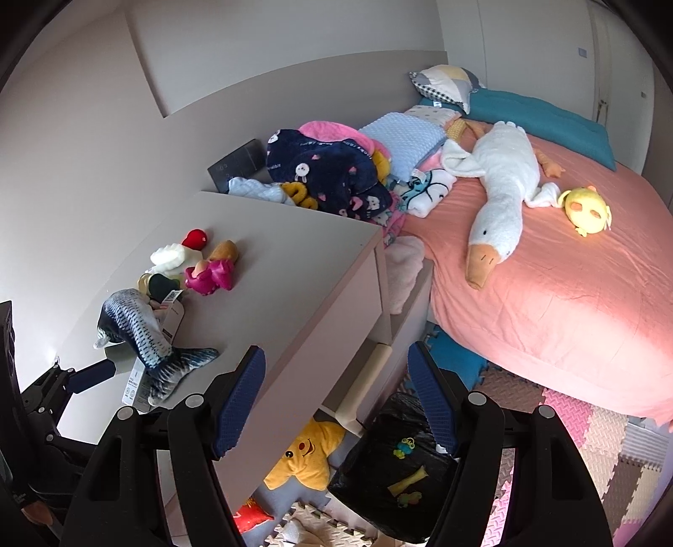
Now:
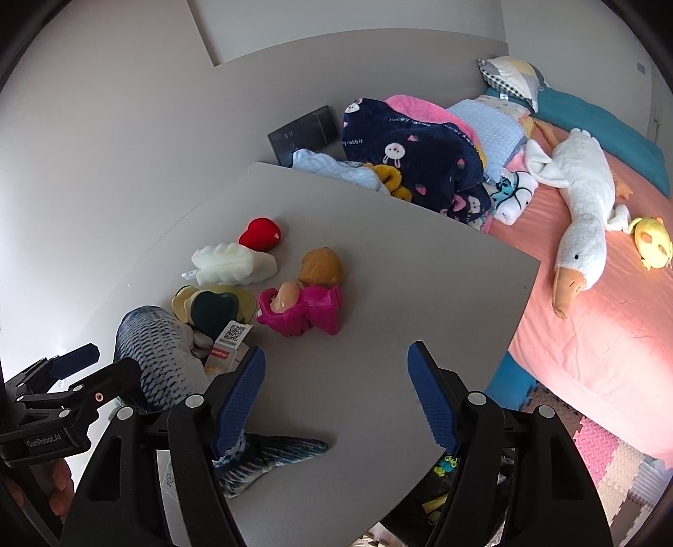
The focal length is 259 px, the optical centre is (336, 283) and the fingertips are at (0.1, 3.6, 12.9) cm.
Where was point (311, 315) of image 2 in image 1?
[213, 277]
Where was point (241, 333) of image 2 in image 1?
[176, 294]
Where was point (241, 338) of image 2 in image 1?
[175, 296]
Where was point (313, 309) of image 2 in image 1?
[213, 273]
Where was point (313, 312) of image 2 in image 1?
[214, 275]
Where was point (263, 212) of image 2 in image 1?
[198, 226]
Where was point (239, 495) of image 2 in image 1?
[170, 395]
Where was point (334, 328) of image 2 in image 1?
[229, 286]
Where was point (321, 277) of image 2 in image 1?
[220, 256]
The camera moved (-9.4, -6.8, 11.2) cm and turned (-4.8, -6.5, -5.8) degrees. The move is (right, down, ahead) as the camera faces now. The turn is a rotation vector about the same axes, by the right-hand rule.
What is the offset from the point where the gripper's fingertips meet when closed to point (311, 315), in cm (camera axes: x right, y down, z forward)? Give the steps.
Same point in image 1: (213, 277)
Lens distortion: small
With the camera's turn undone = (213, 277) rotated by (4.8, 6.5, 5.8) degrees = (249, 245)
Parallax in y = 245 - 315 = -70 px
Pixels from centre = 245 - 283 = -38 px
Depth = (focal length * move down - pixels from centre * move ahead) / parallax = (259 * (-6.8) - (-38) * 11.2) / (-70) = (-1761.2 - (-425.6)) / (-70) = -1335.6 / (-70) = 19.1 cm
Right of the camera = (x - centre x) * depth / focal length = (311 - 336) * 19.1 / 259 = -1.8 cm
Down from the camera = (y - centre y) * depth / focal length = (315 - 283) * 19.1 / 259 = 2.4 cm
From the fingertips = (right, down, depth) - fingertips = (-1.8, 2.4, 19.1) - (0.1, 3.6, 12.9) = (-1.9, -1.2, 6.2) cm
Between the fingers? no
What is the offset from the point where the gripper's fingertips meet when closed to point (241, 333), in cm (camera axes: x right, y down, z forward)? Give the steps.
Same point in image 1: (176, 294)
Lens distortion: significant, but it mostly cancels in the depth
With the camera's turn undone = (176, 294) rotated by (4.8, 6.5, 5.8) degrees = (215, 258)
Parallax in y = 258 - 333 = -75 px
Pixels from centre = 258 - 283 = -25 px
Depth = (focal length * move down - pixels from centre * move ahead) / parallax = (259 * (-6.8) - (-25) * 11.2) / (-75) = (-1761.2 - (-280)) / (-75) = -1481.2 / (-75) = 19.7 cm
Right of the camera ~ -7.7 cm
Down from the camera ~ 4.1 cm
From the fingertips = (right, down, depth) - fingertips = (-7.7, 4.1, 19.7) - (0.1, 3.6, 12.9) = (-7.8, 0.5, 6.8) cm
Between the fingers? no
